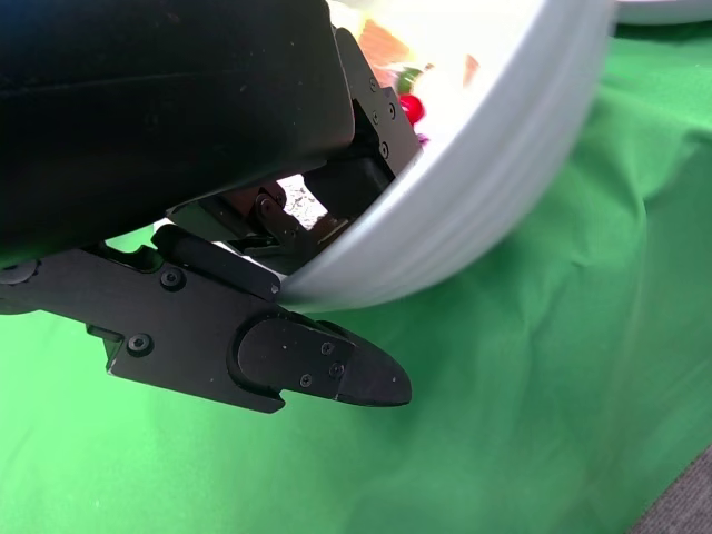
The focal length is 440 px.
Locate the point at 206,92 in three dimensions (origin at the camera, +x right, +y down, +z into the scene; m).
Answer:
(-0.027, -0.031, 0.075)

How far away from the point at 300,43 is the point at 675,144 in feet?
0.59

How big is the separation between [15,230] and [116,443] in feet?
0.61

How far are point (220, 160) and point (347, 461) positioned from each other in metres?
0.13

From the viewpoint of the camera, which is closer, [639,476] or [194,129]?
[194,129]

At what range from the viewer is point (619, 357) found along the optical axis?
0.16 metres

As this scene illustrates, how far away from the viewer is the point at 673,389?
0.15 meters

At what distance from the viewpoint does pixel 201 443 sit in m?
0.19

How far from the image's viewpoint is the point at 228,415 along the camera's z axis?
7.76 inches

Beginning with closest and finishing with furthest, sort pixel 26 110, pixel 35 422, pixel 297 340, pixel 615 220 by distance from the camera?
pixel 26 110, pixel 297 340, pixel 615 220, pixel 35 422

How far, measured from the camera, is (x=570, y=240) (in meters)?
0.18

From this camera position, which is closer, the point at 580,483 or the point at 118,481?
the point at 580,483

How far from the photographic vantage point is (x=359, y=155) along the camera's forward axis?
13.6 cm

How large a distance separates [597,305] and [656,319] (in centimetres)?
2.0

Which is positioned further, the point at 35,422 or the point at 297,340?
the point at 35,422

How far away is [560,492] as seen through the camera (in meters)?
0.14

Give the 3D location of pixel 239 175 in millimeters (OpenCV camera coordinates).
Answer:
(-24, -18, 85)

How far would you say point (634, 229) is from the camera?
17.6 centimetres

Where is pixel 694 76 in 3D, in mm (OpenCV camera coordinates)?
(156, -90, 202)

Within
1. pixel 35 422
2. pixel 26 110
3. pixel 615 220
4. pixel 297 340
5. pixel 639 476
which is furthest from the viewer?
pixel 35 422

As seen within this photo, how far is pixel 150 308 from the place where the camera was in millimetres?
93

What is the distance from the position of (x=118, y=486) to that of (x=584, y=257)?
22.9 cm

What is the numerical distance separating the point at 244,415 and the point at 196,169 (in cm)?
14.5
